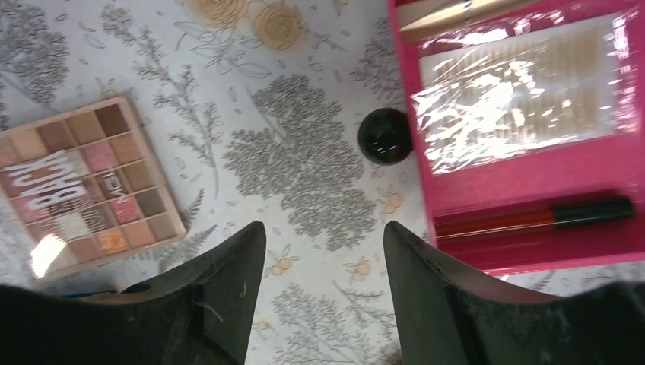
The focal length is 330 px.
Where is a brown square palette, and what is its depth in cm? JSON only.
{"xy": [84, 182], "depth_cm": 21.9}
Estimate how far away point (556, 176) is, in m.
0.182
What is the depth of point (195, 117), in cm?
21.7
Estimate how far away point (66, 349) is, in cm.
4.1
